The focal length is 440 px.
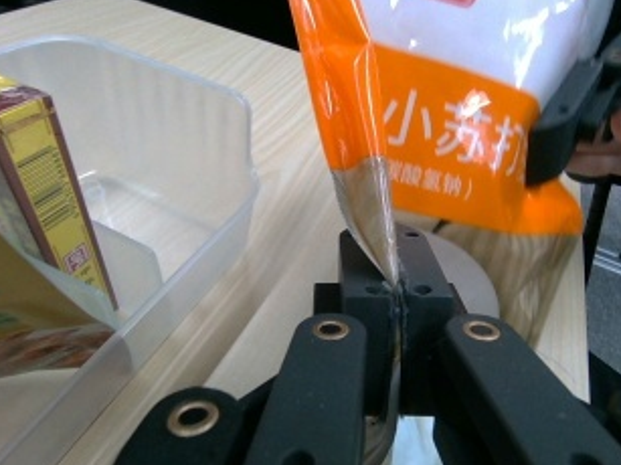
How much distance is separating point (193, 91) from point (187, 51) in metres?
0.254

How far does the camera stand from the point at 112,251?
204 mm

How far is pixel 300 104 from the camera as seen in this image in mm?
424

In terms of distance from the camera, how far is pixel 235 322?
24.3 centimetres

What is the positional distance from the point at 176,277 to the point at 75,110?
153 millimetres

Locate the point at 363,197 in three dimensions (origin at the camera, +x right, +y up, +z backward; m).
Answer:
(0.011, 0.007, -0.091)

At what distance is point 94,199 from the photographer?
11.65 inches

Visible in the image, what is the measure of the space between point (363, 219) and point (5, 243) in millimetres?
72

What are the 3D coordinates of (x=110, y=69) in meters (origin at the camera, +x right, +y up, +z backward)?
(-0.116, 0.095, -0.264)

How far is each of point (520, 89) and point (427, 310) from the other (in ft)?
0.320

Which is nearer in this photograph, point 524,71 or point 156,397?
point 524,71

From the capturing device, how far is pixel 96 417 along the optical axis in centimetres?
19.9

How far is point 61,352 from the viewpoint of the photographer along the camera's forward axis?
17.3cm

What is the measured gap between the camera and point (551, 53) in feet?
0.470

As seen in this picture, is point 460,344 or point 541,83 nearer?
point 460,344

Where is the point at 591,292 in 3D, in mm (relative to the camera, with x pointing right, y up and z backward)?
(823, -175, -1225)

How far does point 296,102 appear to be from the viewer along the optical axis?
16.81 inches

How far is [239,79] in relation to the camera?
44.0 cm

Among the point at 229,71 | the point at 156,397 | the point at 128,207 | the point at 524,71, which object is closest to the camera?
the point at 524,71

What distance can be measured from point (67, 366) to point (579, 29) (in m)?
0.248

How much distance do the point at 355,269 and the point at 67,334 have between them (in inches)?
4.48

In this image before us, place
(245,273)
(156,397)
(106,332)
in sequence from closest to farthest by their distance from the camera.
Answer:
1. (106,332)
2. (156,397)
3. (245,273)

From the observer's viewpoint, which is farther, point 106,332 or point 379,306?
point 106,332
